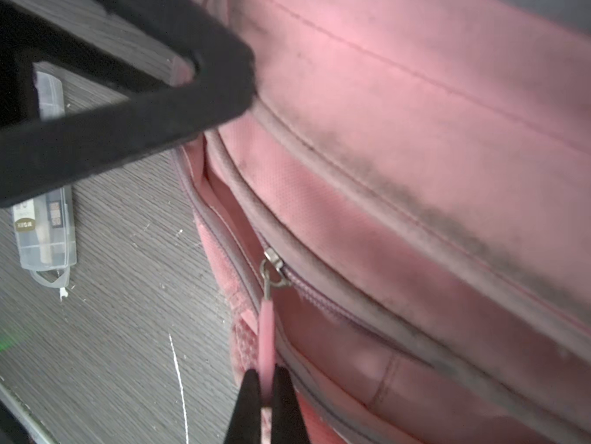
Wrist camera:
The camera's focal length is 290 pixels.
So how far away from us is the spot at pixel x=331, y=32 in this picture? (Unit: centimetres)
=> approximately 7.2 cm
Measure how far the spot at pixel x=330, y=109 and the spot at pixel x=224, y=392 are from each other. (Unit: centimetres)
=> approximately 16.5 cm
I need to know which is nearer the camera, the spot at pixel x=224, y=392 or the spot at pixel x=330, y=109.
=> the spot at pixel x=330, y=109
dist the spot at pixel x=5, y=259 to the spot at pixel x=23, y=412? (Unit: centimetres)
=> approximately 11.5 cm
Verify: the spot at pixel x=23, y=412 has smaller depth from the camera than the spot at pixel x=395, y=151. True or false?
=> false
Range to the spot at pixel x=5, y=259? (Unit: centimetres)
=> approximately 21.5 cm
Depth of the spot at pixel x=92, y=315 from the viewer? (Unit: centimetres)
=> approximately 19.6 cm
